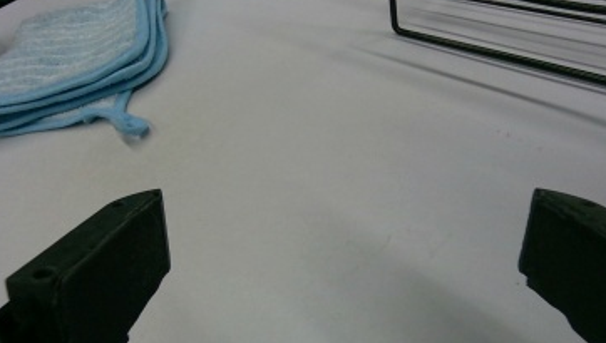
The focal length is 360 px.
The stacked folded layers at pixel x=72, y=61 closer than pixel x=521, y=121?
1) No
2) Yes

1

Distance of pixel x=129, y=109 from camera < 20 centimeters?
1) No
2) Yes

1

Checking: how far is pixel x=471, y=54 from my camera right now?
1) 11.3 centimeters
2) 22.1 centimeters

2

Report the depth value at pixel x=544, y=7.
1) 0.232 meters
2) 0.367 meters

1

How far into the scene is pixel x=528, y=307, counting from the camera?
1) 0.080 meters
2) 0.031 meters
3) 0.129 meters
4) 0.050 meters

3

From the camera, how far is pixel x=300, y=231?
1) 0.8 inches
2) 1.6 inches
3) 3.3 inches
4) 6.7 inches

4

